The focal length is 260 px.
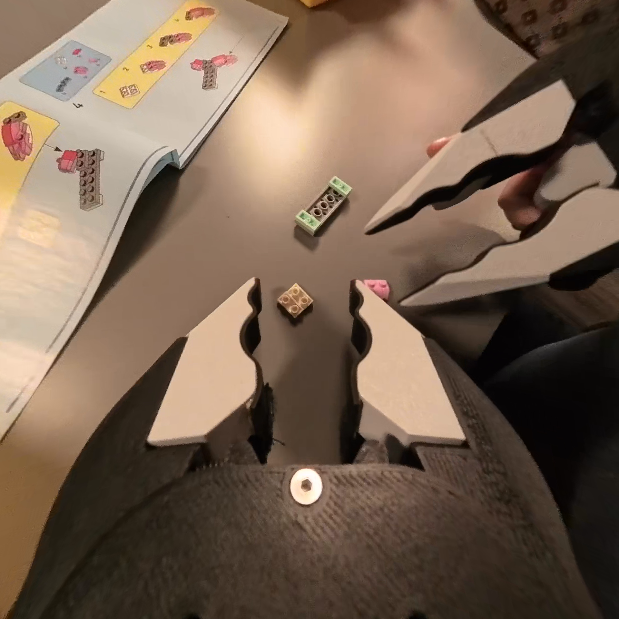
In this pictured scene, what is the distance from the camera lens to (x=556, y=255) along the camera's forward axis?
0.374 feet

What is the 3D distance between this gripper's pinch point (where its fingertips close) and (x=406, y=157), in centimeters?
15.6

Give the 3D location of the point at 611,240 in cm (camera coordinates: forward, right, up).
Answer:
(10.8, 12.5, 2.9)

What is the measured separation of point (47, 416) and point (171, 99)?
220mm

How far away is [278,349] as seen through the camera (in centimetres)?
15.5

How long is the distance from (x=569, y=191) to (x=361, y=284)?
4.64 inches

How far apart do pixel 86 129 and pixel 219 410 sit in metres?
0.18

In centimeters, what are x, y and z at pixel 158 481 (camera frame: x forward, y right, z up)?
(5.4, -3.2, -3.6)

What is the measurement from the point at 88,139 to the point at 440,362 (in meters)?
0.21

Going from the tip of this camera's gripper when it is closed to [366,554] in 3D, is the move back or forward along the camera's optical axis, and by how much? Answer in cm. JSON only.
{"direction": "back", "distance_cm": 11.0}

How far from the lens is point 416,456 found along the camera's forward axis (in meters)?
0.06

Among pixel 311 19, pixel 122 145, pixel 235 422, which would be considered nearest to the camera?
pixel 235 422

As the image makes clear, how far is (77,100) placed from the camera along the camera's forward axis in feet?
0.58

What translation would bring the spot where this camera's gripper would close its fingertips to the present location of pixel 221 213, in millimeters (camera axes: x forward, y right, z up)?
(22, -59, 49)

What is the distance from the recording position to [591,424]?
0.17 m

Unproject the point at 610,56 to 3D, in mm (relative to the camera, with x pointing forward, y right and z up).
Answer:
(108, 125, 105)

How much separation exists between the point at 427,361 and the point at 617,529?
0.15 metres

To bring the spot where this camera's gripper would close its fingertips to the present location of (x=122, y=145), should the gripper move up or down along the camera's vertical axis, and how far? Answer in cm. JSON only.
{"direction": "up", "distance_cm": 8.0}

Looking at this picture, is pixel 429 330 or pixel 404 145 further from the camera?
pixel 404 145

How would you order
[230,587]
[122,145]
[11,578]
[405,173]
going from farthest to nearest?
[405,173] > [122,145] > [11,578] > [230,587]

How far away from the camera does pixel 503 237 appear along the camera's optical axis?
21.3cm

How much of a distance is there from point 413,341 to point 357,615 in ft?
0.23

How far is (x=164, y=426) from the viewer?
0.06 meters

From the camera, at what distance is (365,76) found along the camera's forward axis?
0.24 m

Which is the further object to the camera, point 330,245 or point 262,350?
point 330,245

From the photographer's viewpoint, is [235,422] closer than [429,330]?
Yes

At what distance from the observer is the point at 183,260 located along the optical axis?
160 mm
